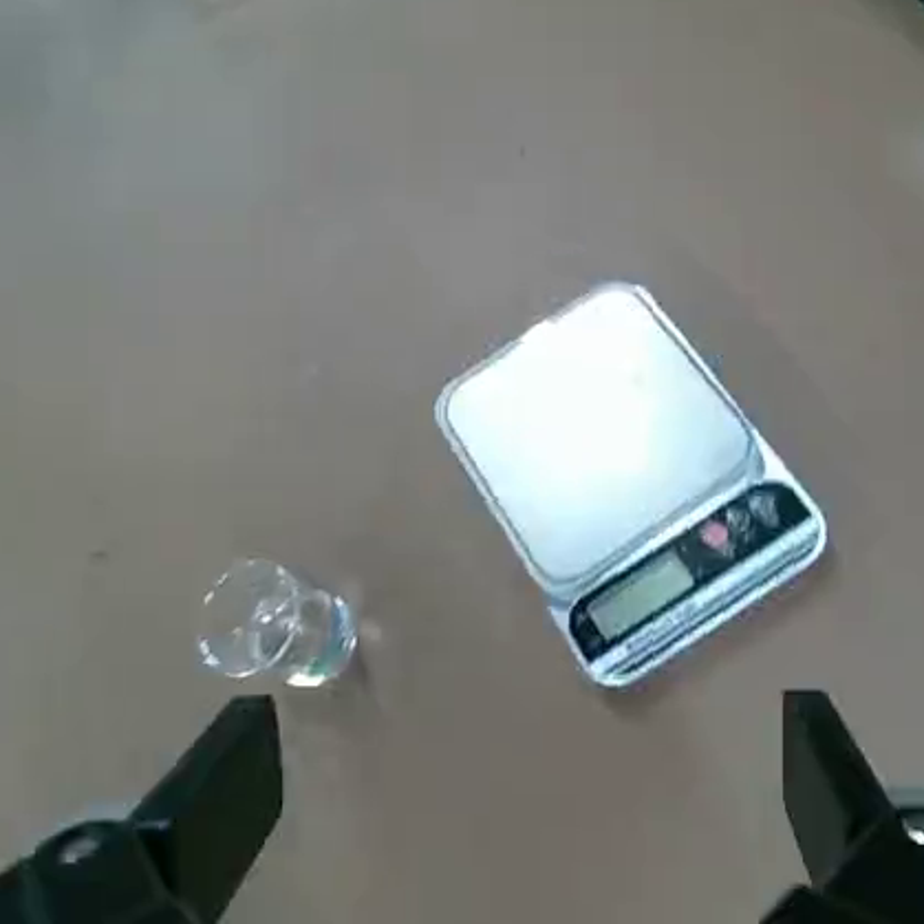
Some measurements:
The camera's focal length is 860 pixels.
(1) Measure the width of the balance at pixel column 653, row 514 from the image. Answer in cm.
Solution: around 14.1 cm
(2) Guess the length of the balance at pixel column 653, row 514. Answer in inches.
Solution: around 7.8 in
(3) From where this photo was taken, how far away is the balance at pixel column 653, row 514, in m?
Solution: around 0.442 m
